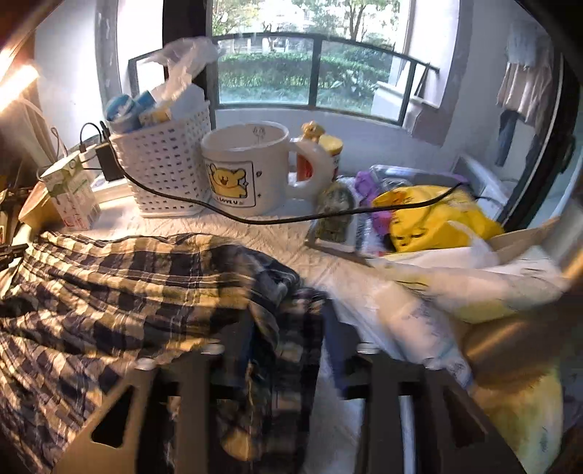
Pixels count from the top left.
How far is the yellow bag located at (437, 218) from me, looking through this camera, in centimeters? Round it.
14 centimetres from the camera.
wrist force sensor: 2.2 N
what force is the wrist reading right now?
The wrist force sensor reads 2.2 N.
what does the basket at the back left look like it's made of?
It looks like white plastic.
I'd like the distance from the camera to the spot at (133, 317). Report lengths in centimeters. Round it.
I'd estimate 13 centimetres.
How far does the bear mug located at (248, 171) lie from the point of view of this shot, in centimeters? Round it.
Depth: 20 centimetres.
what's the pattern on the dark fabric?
light wavy stripes
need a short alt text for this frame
Striped cloth on a cluttered table
